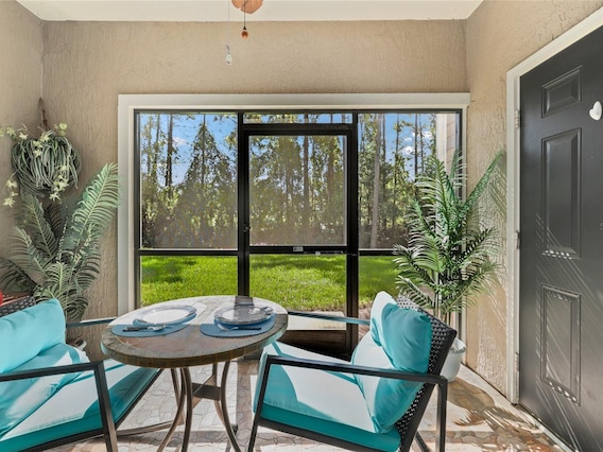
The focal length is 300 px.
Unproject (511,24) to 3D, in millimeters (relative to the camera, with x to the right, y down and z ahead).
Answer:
(1409, -1353, 2050)

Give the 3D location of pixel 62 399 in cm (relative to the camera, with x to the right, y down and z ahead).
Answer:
(-106, 76, 132)

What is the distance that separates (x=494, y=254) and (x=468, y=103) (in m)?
1.28

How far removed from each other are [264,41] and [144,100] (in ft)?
3.70

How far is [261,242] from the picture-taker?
8.65 feet

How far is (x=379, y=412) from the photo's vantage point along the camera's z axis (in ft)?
3.92

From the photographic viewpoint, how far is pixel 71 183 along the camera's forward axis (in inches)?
96.2

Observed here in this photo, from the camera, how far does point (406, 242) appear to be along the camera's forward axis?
2674 mm

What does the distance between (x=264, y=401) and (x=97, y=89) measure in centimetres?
279

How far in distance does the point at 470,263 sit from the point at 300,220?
135cm

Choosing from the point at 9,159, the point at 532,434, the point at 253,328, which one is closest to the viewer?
the point at 253,328

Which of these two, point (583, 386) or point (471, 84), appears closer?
point (583, 386)

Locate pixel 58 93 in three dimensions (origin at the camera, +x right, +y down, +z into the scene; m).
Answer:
(-2.07, -1.13, 2.56)

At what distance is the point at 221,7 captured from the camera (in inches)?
94.8

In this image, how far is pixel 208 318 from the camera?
1.54m

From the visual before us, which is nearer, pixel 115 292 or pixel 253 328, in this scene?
pixel 253 328

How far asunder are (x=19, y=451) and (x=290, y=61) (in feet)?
9.31

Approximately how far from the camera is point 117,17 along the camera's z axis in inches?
98.9

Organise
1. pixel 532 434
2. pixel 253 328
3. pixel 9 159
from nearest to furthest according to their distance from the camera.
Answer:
1. pixel 253 328
2. pixel 532 434
3. pixel 9 159

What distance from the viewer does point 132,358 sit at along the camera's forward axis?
1143 millimetres

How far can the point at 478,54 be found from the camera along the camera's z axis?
2.42 m

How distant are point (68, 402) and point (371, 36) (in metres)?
3.13

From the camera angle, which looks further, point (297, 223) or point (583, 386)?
point (297, 223)
